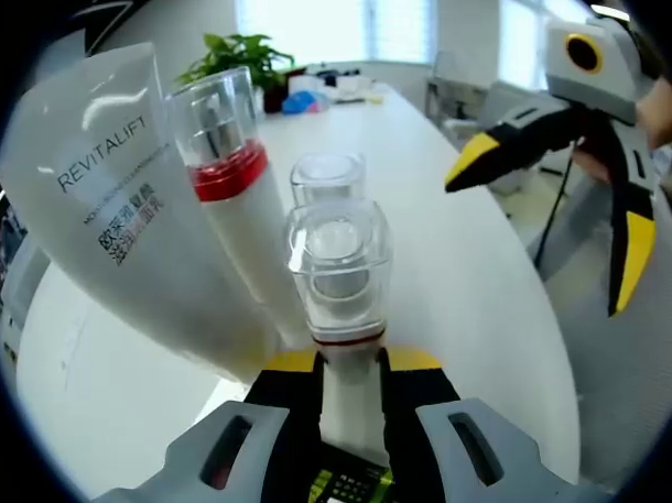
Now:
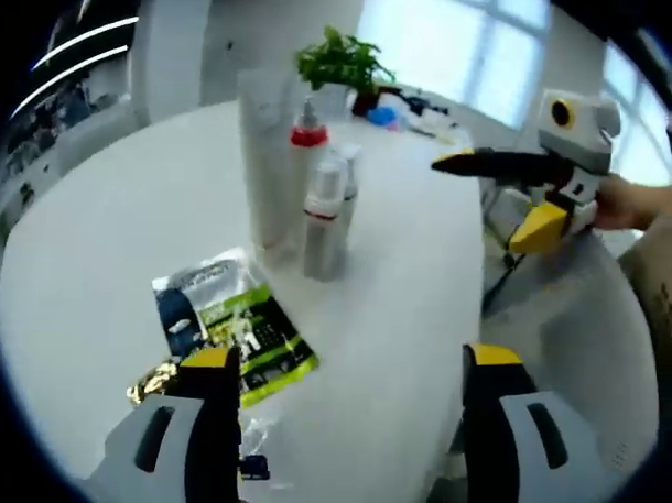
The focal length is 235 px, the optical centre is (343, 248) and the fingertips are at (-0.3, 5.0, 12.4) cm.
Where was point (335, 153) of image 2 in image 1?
[302, 185]
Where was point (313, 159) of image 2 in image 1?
[257, 205]
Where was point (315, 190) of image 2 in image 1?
[324, 301]
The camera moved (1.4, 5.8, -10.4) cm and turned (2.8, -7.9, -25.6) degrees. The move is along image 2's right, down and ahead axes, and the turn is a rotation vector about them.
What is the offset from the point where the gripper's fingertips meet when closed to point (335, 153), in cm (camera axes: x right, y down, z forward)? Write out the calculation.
In image 1: (302, 185)
Lens distortion: too large to triangulate
Depth ≈ 19.2 cm
Right of the camera ≈ -0.7 cm
Down from the camera ≈ -8.3 cm
Offset = (right, down, depth) − fingertips = (-0.7, -8.3, 19.2) − (-0.3, 5.0, 12.4) = (-0.4, -13.3, 6.8) cm
If I closed now, would that point be between the fingertips? no
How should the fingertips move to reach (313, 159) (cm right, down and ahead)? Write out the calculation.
In image 1: (257, 205)
Lens distortion: too large to triangulate
Depth ≈ 20.5 cm
Right of the camera ≈ -2.7 cm
Down from the camera ≈ -8.3 cm
Offset = (right, down, depth) − fingertips = (-2.7, -8.3, 20.5) − (-0.3, 5.0, 12.4) = (-2.4, -13.3, 8.1) cm
If I closed now, would that point be between the fingertips? no
